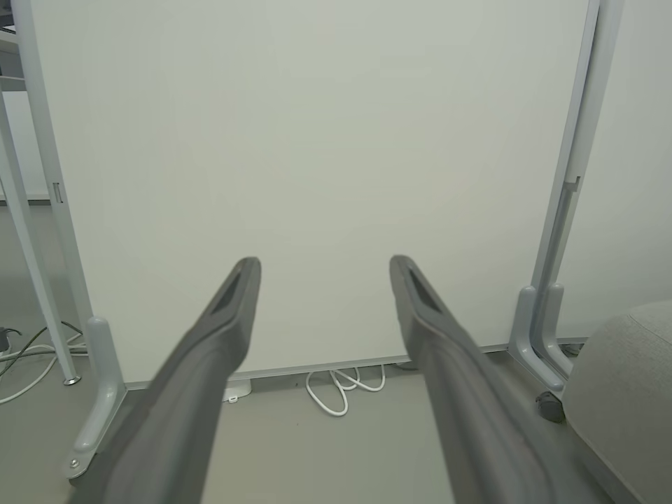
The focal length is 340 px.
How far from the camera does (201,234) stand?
64.7 centimetres

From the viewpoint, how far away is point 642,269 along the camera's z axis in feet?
2.817

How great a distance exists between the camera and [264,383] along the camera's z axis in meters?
0.849

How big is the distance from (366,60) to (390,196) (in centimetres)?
25.1

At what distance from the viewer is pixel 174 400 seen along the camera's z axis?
0.209 ft

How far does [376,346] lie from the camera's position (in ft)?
2.644

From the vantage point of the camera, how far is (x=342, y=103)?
60.5 centimetres

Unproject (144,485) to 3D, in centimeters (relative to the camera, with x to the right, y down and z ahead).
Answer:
(-2.9, 3.5, 5.1)

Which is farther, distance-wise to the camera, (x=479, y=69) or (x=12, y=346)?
(x=12, y=346)

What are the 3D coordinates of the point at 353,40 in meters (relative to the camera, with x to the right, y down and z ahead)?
(0.031, -0.364, 0.571)

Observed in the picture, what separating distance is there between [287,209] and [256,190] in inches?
2.69

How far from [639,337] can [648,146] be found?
1.628ft

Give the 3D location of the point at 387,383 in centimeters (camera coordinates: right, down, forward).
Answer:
(12.7, 32.6, 85.2)

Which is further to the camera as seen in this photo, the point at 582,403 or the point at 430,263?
the point at 430,263

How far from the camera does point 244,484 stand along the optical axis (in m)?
0.615

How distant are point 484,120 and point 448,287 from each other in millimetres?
361

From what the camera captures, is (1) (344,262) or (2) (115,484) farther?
(1) (344,262)

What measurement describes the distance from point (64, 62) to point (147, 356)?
563 millimetres

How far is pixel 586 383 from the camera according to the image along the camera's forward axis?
0.569m

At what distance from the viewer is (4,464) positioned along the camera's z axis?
628 mm

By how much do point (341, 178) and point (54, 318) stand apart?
74.5 cm

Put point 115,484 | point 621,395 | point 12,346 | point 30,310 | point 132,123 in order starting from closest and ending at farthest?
point 115,484 → point 621,395 → point 132,123 → point 12,346 → point 30,310

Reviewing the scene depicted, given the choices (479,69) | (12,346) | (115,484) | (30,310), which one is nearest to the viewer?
(115,484)
